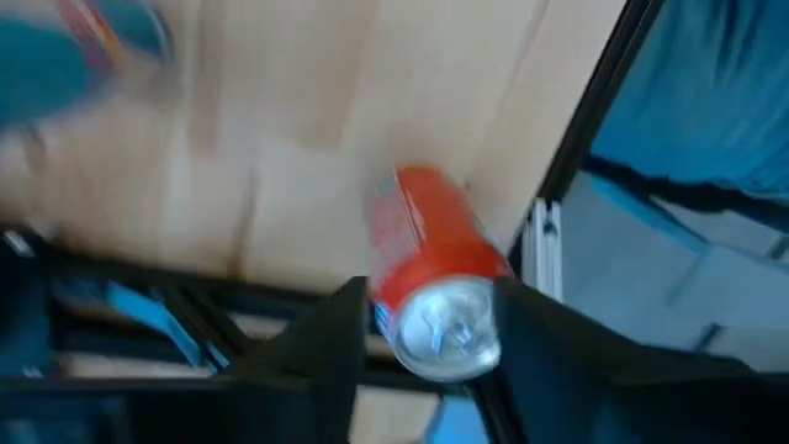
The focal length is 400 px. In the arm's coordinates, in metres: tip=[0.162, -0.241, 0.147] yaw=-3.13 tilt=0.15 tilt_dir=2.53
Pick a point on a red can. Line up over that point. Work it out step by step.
Red can: pixel (434, 286)
Going straight down, the gripper lands at: (382, 150)
Error right in the image ≈ 0.009 m
Error up in the image ≈ -0.023 m
Image right, in the arm's axes = (cos(yaw), sin(yaw)) = (cos(-3.13), sin(-3.13)) = (-1.000, -0.012)
Image up, in the arm's axes = (-sin(yaw), cos(yaw)) = (0.012, -1.000)
Move = error right * image right + error up * image up = 0.009 * (-1.000, -0.012) + (-0.023) * (0.012, -1.000) = (-0.009, 0.023) m
Target = tip + move = (0.162, -0.241) + (-0.009, 0.023) = (0.153, -0.218) m
Length of the move = sqrt((-0.009)^2 + 0.023^2) = 0.025 m
Lined up to begin with (within 0.02 m)? 0.025 >= 0.02, so no
